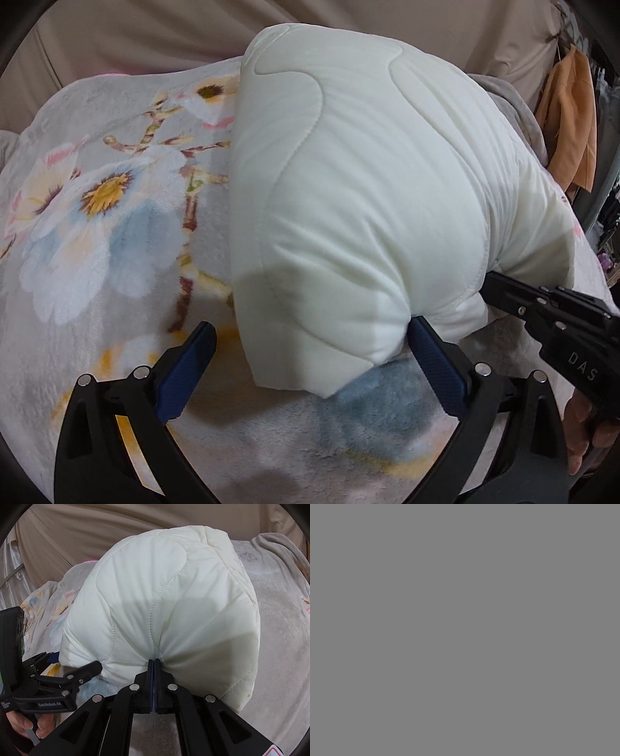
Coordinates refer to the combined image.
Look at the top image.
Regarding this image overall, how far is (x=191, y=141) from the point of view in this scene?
0.224 metres

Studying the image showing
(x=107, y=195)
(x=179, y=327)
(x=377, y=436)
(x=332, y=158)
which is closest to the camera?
(x=332, y=158)

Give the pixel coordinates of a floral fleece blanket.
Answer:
(97, 218)

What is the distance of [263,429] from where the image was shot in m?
0.095

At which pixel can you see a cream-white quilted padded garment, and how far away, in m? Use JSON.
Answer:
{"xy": [368, 187], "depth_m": 0.075}

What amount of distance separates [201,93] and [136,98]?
162mm

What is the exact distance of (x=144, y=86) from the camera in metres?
0.280

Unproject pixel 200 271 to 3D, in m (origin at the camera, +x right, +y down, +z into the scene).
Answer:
(-0.070, 0.011, 0.144)

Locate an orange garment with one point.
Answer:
(570, 117)

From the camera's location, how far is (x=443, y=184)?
79 mm

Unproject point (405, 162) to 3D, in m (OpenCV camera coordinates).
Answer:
(0.034, -0.033, 0.076)

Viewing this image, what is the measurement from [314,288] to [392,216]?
0.115 feet

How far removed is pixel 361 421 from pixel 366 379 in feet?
0.080

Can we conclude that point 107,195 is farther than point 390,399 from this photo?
Yes

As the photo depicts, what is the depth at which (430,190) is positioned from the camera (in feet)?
0.253

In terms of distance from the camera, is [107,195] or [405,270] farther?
[107,195]

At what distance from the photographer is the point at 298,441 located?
9.3cm

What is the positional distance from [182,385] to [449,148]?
0.143 metres

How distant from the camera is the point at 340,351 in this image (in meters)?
0.081

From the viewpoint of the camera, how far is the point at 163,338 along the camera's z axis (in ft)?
0.377
